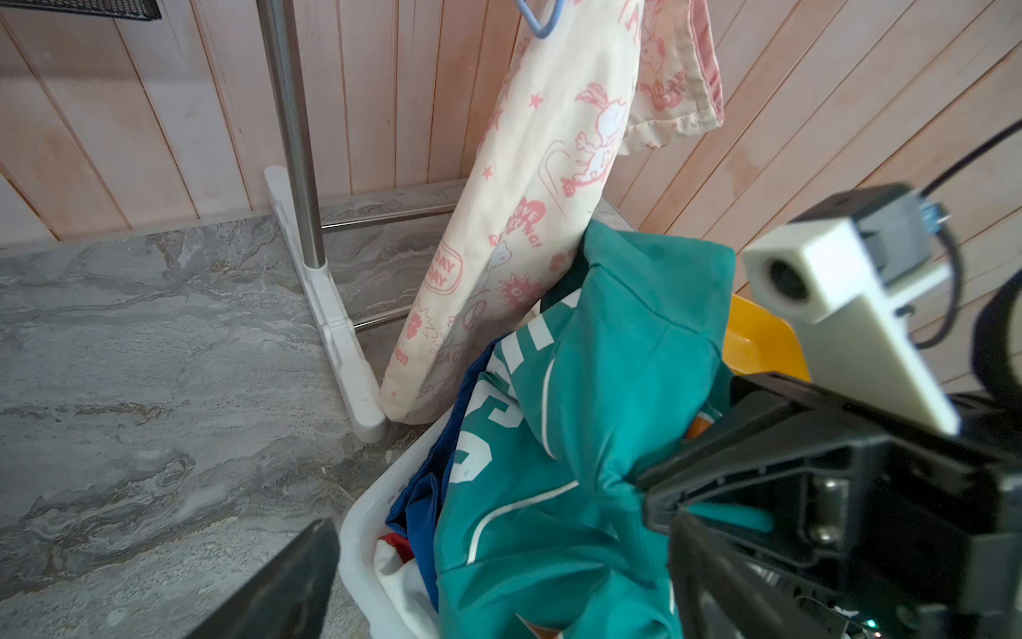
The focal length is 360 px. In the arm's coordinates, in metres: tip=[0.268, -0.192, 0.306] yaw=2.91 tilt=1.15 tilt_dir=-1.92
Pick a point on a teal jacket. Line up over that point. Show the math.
Teal jacket: pixel (591, 393)
Going straight down, the gripper lands at: (445, 575)
Error right in the picture ≈ 0.047 m
Error up in the picture ≈ 0.056 m
Picture right, in the arm's axes = (cos(yaw), sin(yaw)) = (cos(2.91), sin(2.91)) = (-0.973, 0.230)
Picture up, in the arm's axes = (-sin(yaw), cos(yaw)) = (-0.230, -0.973)
Move = error right × picture right + error up × picture up = 0.047 × (-0.973, 0.230) + 0.056 × (-0.230, -0.973) = (-0.059, -0.044) m
Target = tip + move = (0.268, -0.192) + (-0.059, -0.044) = (0.209, -0.236) m
Length of the move = √((-0.059)² + (-0.044)²) = 0.074 m
Lined up before moving (within 0.02 m)? 0.074 ≥ 0.02, so no
